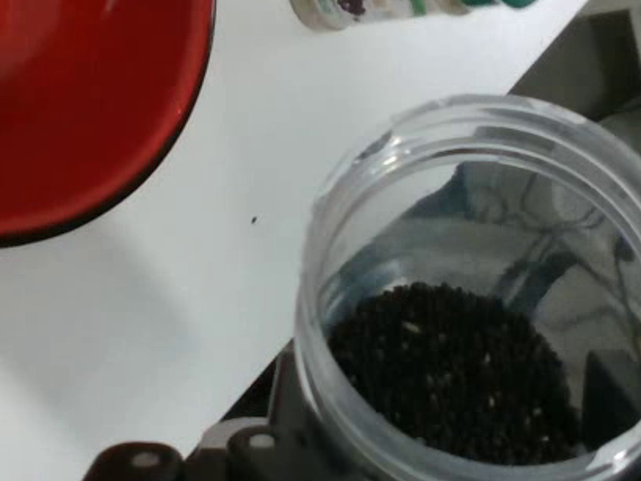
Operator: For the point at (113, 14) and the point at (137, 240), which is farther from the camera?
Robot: point at (137, 240)
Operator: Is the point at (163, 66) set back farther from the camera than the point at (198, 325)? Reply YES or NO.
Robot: NO
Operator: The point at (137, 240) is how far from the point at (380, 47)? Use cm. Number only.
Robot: 15.8
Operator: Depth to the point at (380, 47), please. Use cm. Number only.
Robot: 44.4
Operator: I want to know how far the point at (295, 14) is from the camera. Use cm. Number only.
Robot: 40.7
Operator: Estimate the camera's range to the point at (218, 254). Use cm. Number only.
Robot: 38.4
